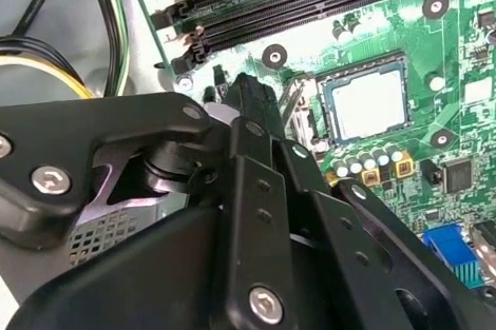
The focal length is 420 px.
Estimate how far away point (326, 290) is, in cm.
8.0
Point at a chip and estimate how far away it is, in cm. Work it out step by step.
Location: (457, 171)
Edge pixels: (444, 176), (472, 176)
Span in pixels = 472 − 444 = 28 px
Actual span ≈ 1.6 cm
Depth = focal length × actual span / span in pixels = 420 × 1.6 / 28 = 24.0 cm
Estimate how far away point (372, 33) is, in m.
0.192
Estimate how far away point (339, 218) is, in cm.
9.4
